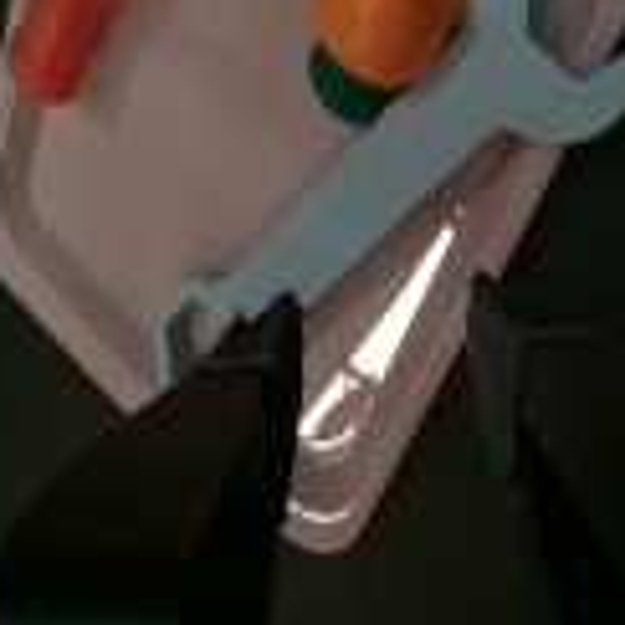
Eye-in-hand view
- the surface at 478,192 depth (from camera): 21.3 cm.
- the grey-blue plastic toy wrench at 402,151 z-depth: 20.4 cm.
